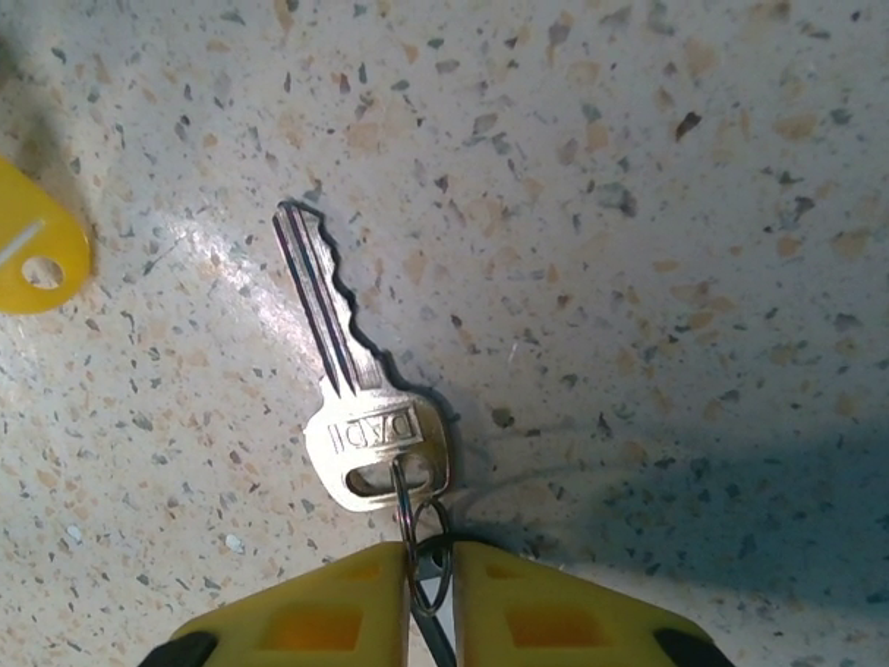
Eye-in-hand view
From the camera's view, which side of the yellow tag located at x=10, y=242 should you push, left or right, to slide it toward the single silver key located at x=350, y=384?
Answer: left
If this photo were flipped vertically, which side of the single silver key located at x=350, y=384 would the yellow tag located at x=10, y=242 appear on, right or left?
Answer: left
